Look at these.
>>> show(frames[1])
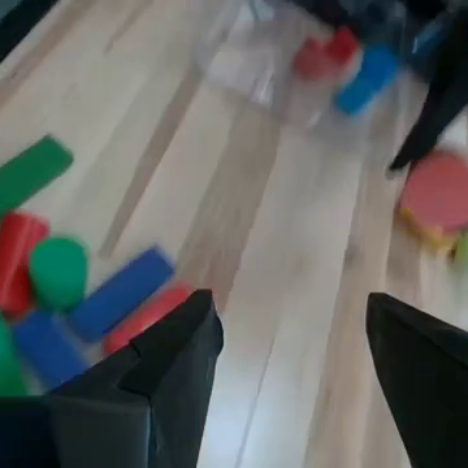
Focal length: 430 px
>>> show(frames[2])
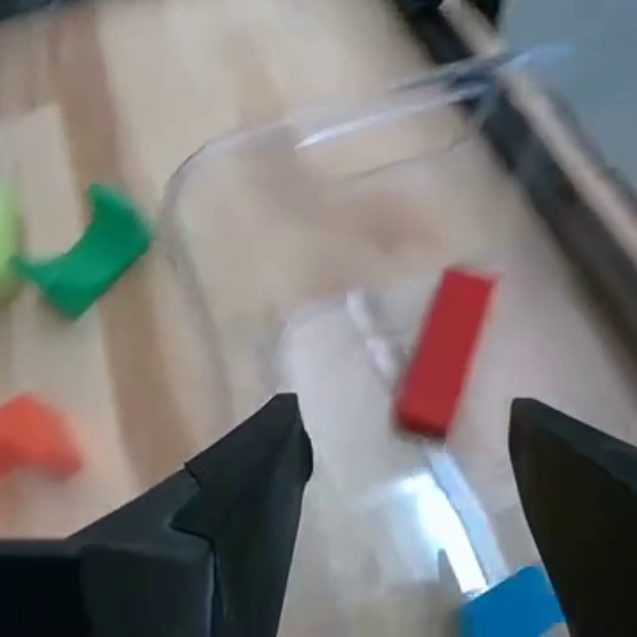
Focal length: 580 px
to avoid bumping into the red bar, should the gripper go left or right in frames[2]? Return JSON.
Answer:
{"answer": "left"}
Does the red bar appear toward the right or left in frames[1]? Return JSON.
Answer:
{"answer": "left"}
